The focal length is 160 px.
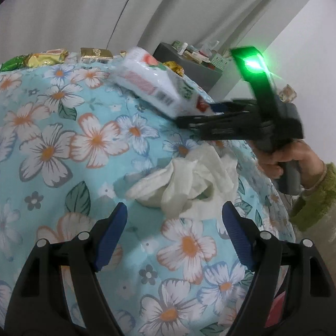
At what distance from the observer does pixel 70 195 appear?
0.119m

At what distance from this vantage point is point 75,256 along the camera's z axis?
58 mm

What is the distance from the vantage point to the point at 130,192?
0.460ft

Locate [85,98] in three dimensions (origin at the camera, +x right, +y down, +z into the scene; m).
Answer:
(-0.117, -0.096, 0.186)

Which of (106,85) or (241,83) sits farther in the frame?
(241,83)

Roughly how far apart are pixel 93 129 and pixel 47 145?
0.192 feet

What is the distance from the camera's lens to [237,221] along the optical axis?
0.291 feet

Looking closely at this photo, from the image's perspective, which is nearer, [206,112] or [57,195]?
[57,195]

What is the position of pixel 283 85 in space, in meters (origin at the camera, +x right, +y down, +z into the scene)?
(1.342, -0.960, 1.305)

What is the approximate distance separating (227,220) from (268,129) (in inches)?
4.20

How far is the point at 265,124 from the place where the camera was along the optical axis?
139 mm

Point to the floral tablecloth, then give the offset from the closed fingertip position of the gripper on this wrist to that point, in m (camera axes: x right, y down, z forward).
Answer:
(45, 155), offset (-0.126, -0.043, -0.009)

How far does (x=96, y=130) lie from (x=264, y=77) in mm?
192

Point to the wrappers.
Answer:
[43, 58]

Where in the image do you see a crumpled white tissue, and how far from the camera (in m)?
(187, 181), 0.150 m

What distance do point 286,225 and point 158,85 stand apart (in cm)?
36.0

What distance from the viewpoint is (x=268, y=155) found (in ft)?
0.577

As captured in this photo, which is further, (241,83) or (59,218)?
(241,83)

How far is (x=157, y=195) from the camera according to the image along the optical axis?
15.1cm

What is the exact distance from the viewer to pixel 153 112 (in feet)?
0.778
